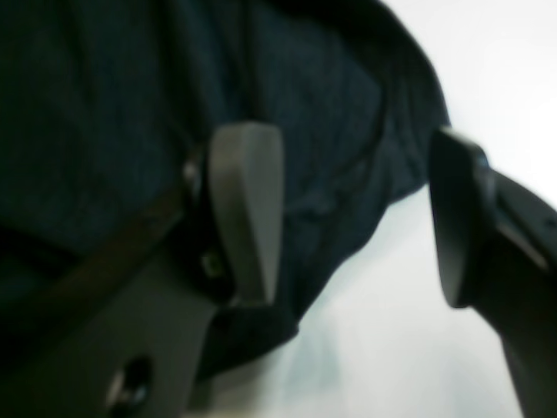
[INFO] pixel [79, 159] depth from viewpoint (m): 0.203
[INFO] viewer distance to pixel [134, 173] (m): 0.198
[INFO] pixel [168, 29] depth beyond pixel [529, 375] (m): 0.136
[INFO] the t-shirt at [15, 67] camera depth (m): 0.217
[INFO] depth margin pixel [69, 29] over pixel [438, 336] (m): 0.039
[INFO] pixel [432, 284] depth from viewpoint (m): 0.180
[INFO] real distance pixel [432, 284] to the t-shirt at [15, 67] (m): 0.217
